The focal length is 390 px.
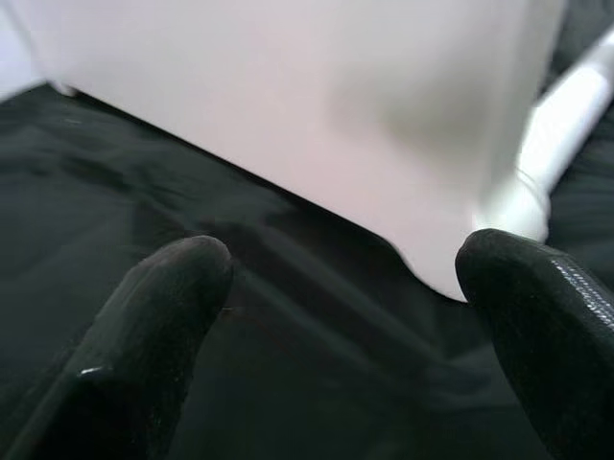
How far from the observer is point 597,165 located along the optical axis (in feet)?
0.712

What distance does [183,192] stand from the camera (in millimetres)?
238

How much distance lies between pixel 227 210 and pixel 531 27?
165mm

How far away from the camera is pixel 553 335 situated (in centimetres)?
6.6

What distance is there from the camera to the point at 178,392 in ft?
0.235

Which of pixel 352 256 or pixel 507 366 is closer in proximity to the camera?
pixel 507 366

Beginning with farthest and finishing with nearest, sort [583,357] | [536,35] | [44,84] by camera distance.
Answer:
[44,84] > [536,35] > [583,357]

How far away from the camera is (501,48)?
10.6 cm

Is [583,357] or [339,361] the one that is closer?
[583,357]

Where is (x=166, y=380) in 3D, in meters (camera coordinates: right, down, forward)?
(-0.025, 0.026, 0.066)

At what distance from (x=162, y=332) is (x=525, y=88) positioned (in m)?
0.121

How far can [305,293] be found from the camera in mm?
185

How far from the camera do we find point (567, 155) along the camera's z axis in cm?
20.2

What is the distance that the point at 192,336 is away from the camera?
7.6 centimetres

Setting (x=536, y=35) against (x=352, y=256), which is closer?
(x=536, y=35)

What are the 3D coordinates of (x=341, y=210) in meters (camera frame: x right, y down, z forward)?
(0.015, -0.009, 0.199)

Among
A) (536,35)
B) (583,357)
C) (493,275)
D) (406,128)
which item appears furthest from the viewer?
(406,128)

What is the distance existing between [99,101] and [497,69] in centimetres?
34.5

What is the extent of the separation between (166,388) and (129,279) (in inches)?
0.79

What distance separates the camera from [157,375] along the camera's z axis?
0.063 meters

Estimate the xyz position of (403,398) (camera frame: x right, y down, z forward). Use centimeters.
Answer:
(3.4, 6.3, 14.5)

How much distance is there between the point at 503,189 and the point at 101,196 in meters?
0.229

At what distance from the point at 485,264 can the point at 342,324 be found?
97 millimetres
